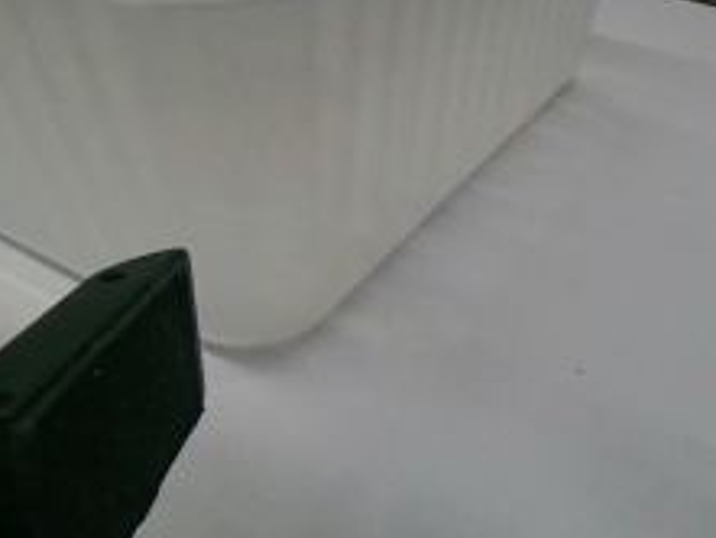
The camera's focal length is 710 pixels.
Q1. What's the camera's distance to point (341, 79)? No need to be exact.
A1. Maybe 14 cm.

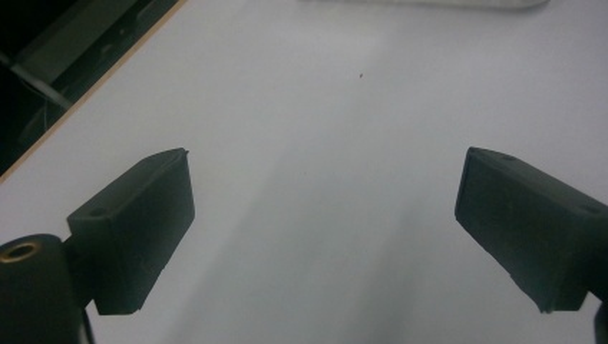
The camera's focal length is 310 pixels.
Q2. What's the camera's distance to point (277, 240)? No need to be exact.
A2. Maybe 18 cm.

